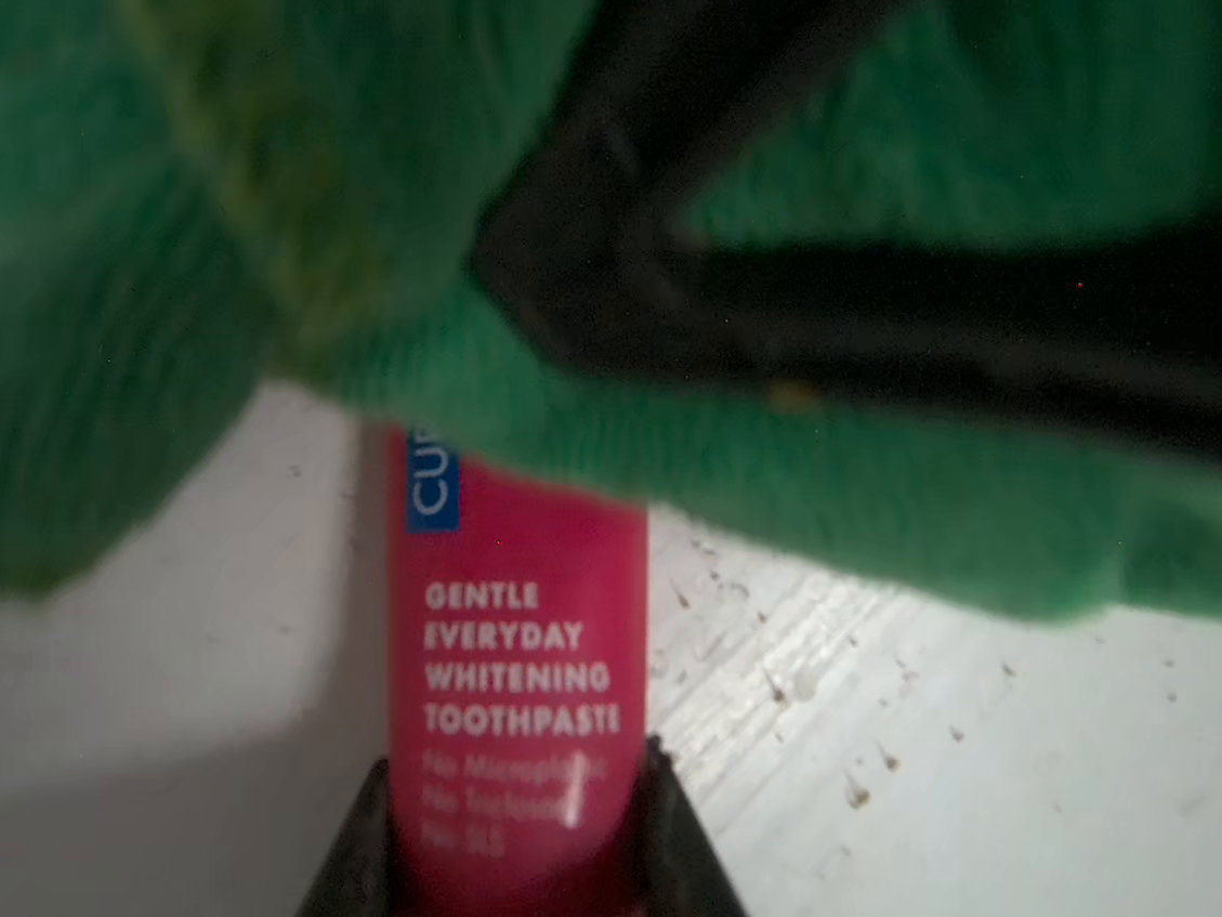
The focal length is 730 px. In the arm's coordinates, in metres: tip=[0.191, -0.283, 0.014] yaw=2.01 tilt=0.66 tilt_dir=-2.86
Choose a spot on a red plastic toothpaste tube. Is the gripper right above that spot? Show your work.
Red plastic toothpaste tube: at (514, 564)
Spot straight below the gripper: (507, 786)
Error right in the image ≈ -0.001 m
Error up in the image ≈ 0.027 m
Image right, in the arm's axes = (cos(yaw), sin(yaw)) = (cos(2.01), sin(2.01)) = (-0.425, 0.905)
Image up, in the arm's axes = (-sin(yaw), cos(yaw)) = (-0.905, -0.425)
Move = error right × image right + error up × image up = -0.001 × (-0.425, 0.905) + 0.027 × (-0.905, -0.425) = (-0.024, -0.012) m
Target = tip + move = (0.191, -0.283) + (-0.024, -0.012) = (0.167, -0.295) m
Distance to move = √((-0.024)² + (-0.012)²) = 0.027 m
Lined up (within 0.02 m)? 0.027 ≥ 0.02, so no
